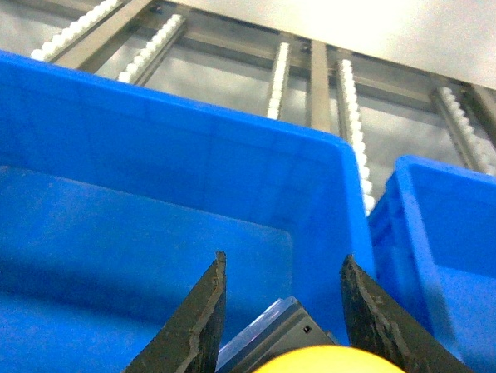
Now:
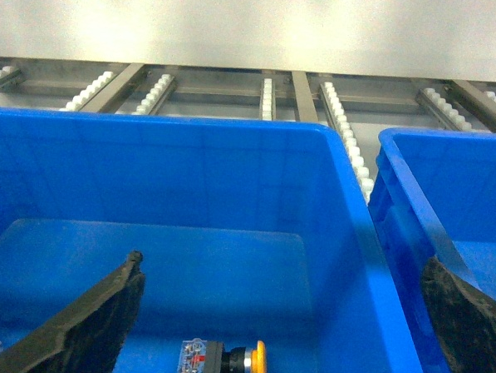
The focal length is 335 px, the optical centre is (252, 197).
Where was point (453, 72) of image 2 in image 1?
[473, 75]
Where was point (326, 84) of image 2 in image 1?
[344, 62]
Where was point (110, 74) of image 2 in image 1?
[114, 1]
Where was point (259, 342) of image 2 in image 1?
hidden
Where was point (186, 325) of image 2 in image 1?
[166, 311]
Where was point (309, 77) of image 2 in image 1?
[328, 50]
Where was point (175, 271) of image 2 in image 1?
[162, 252]
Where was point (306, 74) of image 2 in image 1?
[326, 46]
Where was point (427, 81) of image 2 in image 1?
[445, 79]
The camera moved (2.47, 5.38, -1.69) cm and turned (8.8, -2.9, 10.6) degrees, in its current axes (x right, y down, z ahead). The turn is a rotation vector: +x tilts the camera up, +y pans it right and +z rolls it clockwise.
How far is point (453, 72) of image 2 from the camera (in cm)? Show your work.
Same point in image 1: (473, 75)
Lens distortion: small
Without the rotation = (473, 75) rotated by (-8.8, 2.9, -10.6) degrees = (464, 89)
Shift in y = 89 − 72 = 17 px
Pixels from centre = 89 − 197 = -108 px
Depth = (focal length × move down − pixels from centre × move ahead) ÷ shift = (335 × 5.38 − (-108) × (-1.69)) ÷ 17 = (1802.3 − 182.52) ÷ 17 = 1619.78 ÷ 17 = 95.3 cm
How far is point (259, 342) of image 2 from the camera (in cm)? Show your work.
Same point in image 1: hidden, so can't triangulate
Depth ≈ 30.8 cm
